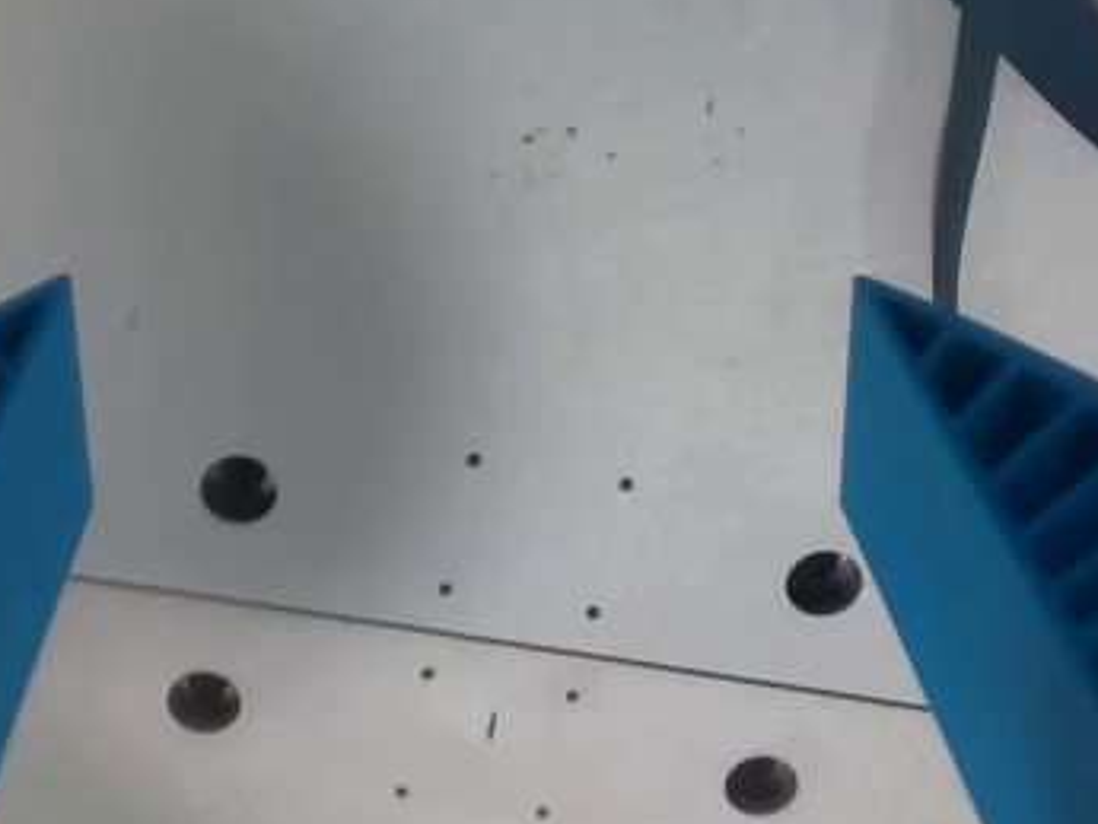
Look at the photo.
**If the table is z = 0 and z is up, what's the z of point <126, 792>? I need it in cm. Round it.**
approx. 0 cm

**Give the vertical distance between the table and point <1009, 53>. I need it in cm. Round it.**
approx. 2 cm

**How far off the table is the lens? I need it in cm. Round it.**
approx. 39 cm

